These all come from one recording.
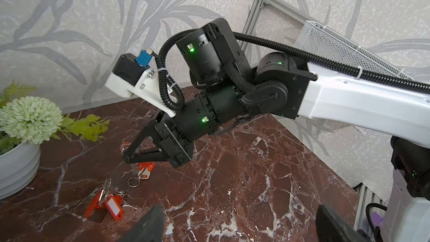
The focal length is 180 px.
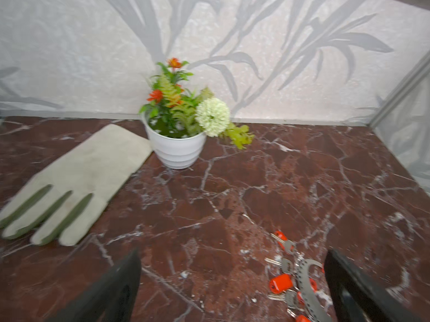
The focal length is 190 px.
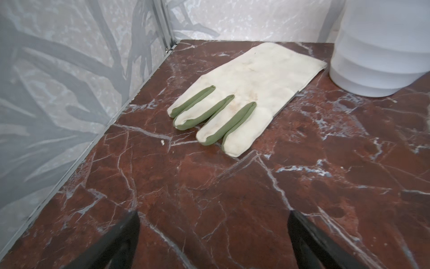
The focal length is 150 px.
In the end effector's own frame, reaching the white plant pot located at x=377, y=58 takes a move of 19.3cm right, 8.2cm up and 13.1cm forward.
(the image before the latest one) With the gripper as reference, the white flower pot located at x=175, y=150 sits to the left.
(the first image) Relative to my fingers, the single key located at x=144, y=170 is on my left.
